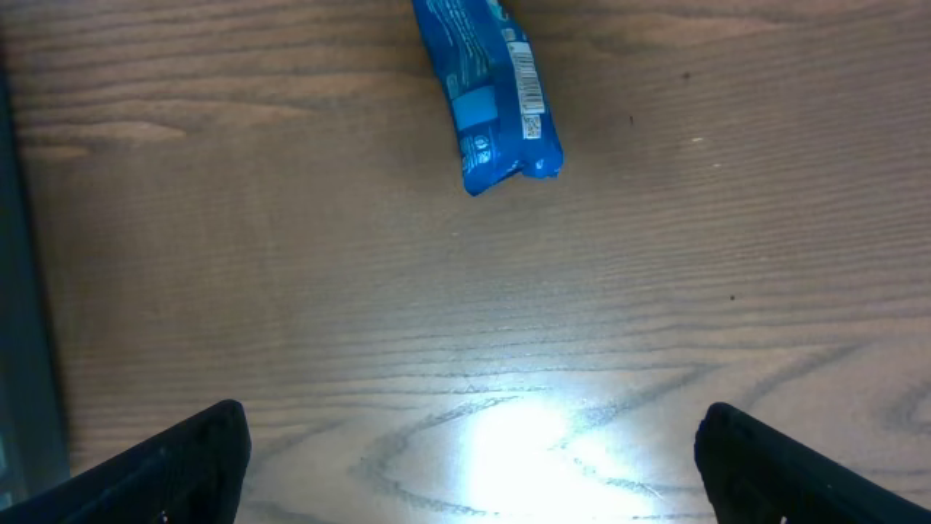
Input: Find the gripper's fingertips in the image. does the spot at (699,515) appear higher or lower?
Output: Lower
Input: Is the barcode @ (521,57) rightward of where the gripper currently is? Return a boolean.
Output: True
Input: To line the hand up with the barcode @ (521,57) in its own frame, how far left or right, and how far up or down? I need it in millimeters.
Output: right: 26 and up: 61
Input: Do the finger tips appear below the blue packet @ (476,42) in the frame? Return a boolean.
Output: True
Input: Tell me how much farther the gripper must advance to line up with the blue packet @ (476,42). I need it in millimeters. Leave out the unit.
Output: 186
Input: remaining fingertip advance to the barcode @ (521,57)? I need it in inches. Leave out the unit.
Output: 7.2
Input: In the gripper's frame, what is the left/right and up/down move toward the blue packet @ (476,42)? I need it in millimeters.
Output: right: 4 and up: 68
